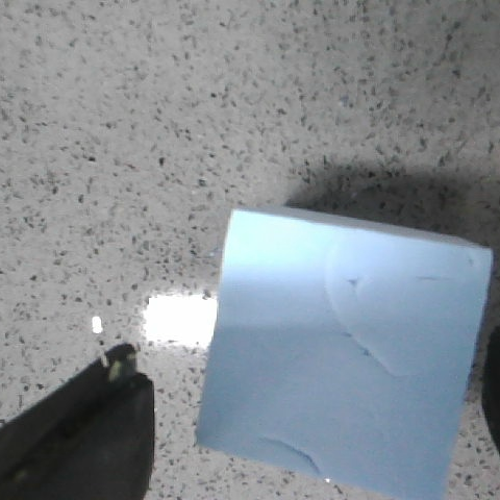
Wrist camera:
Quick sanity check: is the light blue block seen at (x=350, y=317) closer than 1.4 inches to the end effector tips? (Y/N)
Y.
